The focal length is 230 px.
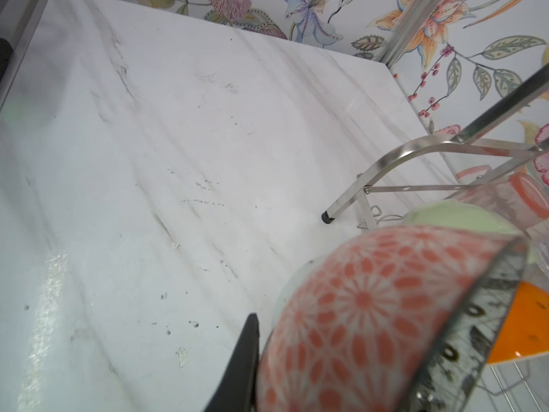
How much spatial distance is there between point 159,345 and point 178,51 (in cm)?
39.8

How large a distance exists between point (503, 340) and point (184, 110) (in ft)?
1.283

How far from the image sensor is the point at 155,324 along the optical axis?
0.691 ft

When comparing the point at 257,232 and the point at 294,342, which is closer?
the point at 294,342

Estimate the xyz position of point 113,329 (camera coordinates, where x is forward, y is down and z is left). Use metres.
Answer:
(0.200, 0.098, 0.136)

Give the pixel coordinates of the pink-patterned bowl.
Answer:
(364, 314)

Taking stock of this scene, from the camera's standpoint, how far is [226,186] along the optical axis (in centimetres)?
29.3

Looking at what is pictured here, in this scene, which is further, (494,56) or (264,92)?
(494,56)

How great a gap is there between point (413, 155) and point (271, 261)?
0.179m

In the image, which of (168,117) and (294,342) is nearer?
(294,342)

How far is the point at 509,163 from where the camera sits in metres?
0.308

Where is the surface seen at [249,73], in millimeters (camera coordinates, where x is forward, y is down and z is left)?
(409, -226, 46)

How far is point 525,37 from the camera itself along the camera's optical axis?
0.400 meters

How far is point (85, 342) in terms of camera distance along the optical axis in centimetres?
19.1

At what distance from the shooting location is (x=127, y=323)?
0.205 metres

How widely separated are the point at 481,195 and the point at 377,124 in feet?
0.757

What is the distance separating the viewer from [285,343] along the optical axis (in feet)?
0.214

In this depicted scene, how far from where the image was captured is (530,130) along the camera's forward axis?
0.407 m
